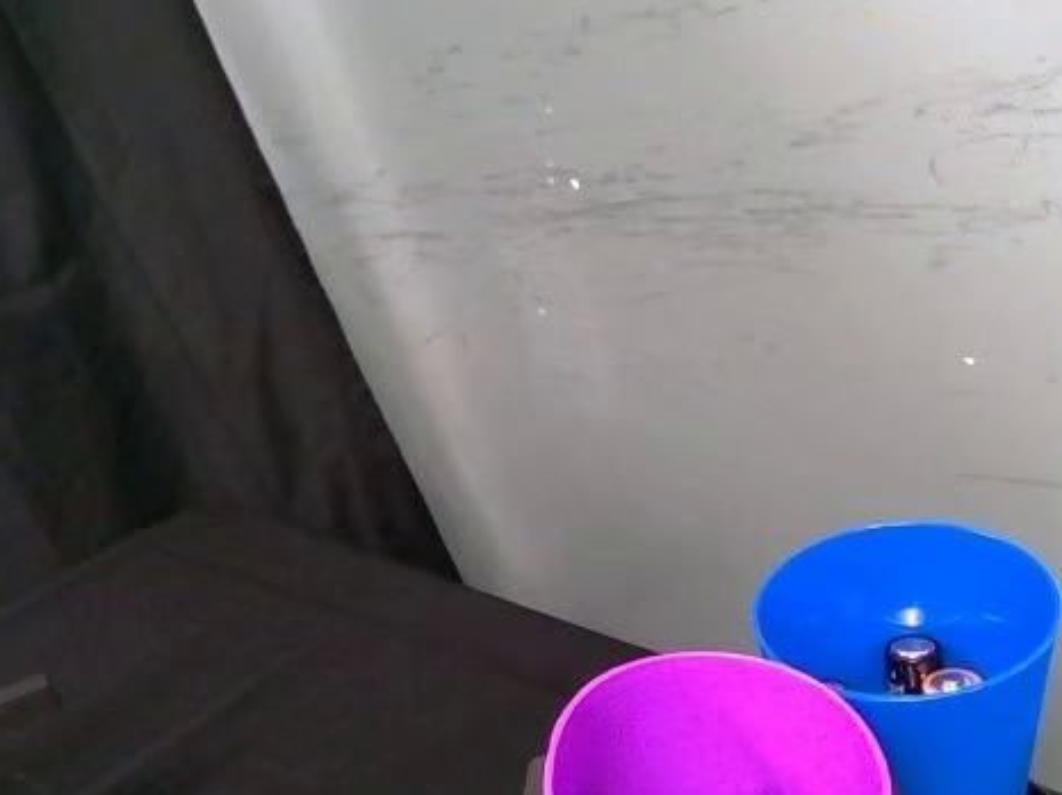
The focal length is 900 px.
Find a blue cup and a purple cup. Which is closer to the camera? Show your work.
Blue cup: pixel (956, 584), depth ~ 22.2 cm
Purple cup: pixel (719, 793), depth ~ 16.4 cm
Comparison: 16.4 < 22.2
Answer: purple cup
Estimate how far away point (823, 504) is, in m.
0.755
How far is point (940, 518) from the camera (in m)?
0.687
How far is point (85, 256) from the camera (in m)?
0.775
